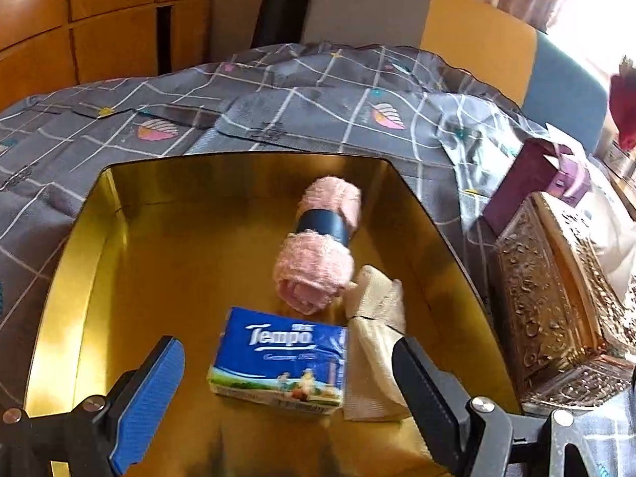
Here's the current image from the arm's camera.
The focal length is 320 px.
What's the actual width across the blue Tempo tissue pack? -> 7.2 centimetres
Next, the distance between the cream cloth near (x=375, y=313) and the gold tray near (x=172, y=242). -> 17.9 centimetres
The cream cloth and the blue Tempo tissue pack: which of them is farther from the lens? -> the cream cloth
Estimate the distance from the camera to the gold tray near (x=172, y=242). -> 26.6 centimetres
